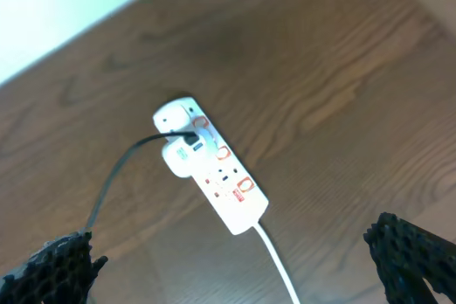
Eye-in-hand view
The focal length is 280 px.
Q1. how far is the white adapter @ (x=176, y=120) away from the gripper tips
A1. 32.3 centimeters

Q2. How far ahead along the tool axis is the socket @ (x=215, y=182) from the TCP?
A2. 26.0 centimeters

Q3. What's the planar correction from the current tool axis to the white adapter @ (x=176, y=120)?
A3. 6.5 centimeters left / 6.5 centimeters down

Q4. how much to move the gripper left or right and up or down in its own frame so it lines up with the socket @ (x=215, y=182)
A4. 0.8 centimeters left / 13.5 centimeters down

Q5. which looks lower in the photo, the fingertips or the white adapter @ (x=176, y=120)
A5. the fingertips

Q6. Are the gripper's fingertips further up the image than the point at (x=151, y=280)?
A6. yes

